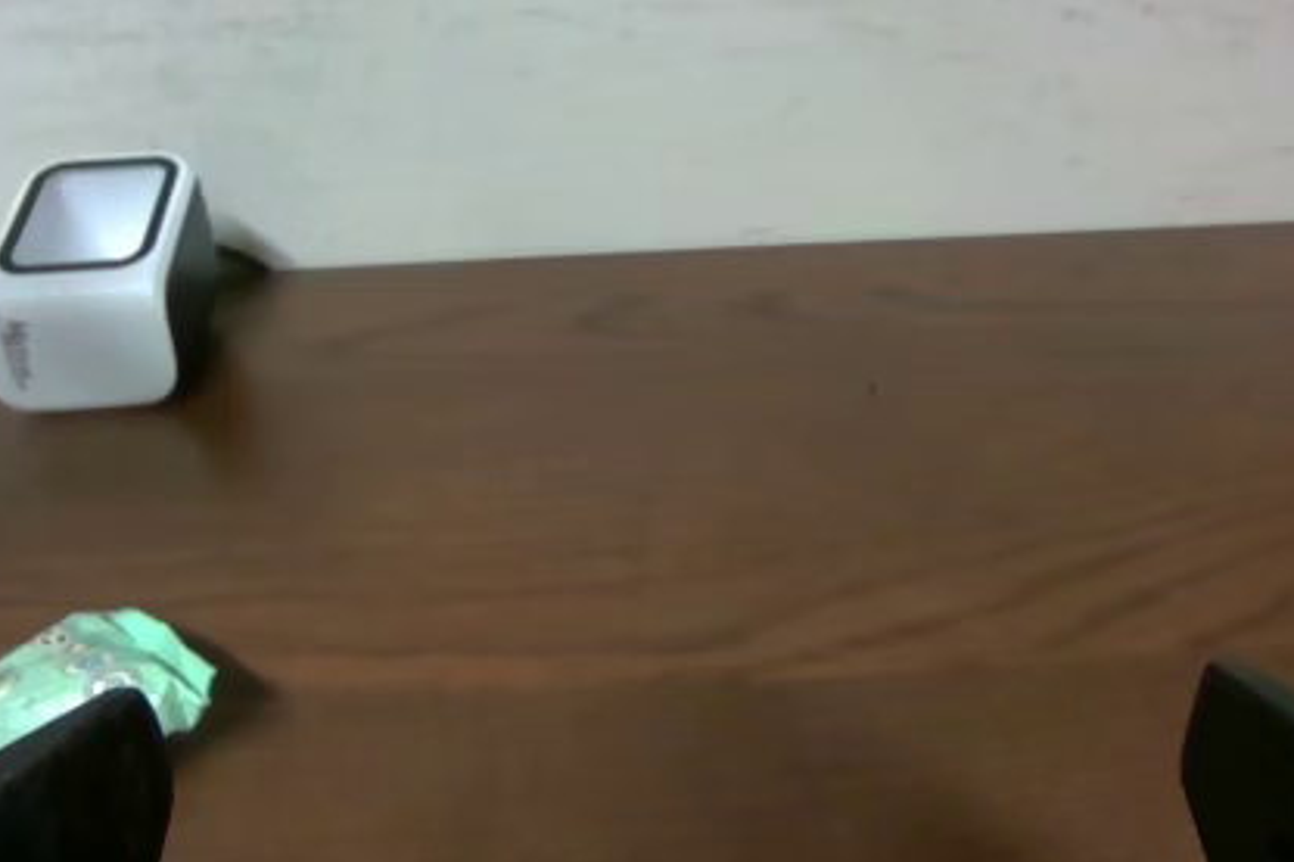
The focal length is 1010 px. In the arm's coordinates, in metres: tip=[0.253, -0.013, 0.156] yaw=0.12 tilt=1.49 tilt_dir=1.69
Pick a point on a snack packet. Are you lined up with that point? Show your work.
Snack packet: pixel (107, 651)
Where the gripper would land if it went straight down: below the picture
Offset right in the picture ≈ -0.162 m
Offset up in the picture ≈ 0.149 m
Picture right, in the arm's axes = (cos(yaw), sin(yaw)) = (cos(0.12), sin(0.12)) = (0.993, 0.120)
Picture up, in the arm's axes = (-sin(yaw), cos(yaw)) = (-0.120, 0.993)
Move = offset right × picture right + offset up × picture up = -0.162 × (0.993, 0.120) + 0.149 × (-0.120, 0.993) = (-0.179, 0.129) m
Goal = tip + move = (0.253, -0.013) + (-0.179, 0.129) = (0.074, 0.116) m
Length of the move = √((-0.179)² + 0.129²) = 0.221 m
Lined up (within 0.02 m)? 0.221 ≥ 0.02, so no
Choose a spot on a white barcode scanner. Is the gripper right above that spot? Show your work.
White barcode scanner: pixel (91, 294)
Where the gripper would land if it went straight down: below the picture
Offset right in the picture ≈ -0.249 m
Offset up in the picture ≈ 0.333 m
Picture right, in the arm's axes = (cos(yaw), sin(yaw)) = (cos(0.12), sin(0.12)) = (0.993, 0.120)
Picture up, in the arm's axes = (-sin(yaw), cos(yaw)) = (-0.120, 0.993)
Move = offset right × picture right + offset up × picture up = -0.249 × (0.993, 0.120) + 0.333 × (-0.120, 0.993) = (-0.287, 0.301) m
Goal = tip + move = (0.253, -0.013) + (-0.287, 0.301) = (-0.034, 0.288) m
Length of the move = √((-0.287)² + 0.301²) = 0.416 m
Lined up (within 0.02 m)? 0.416 ≥ 0.02, so no
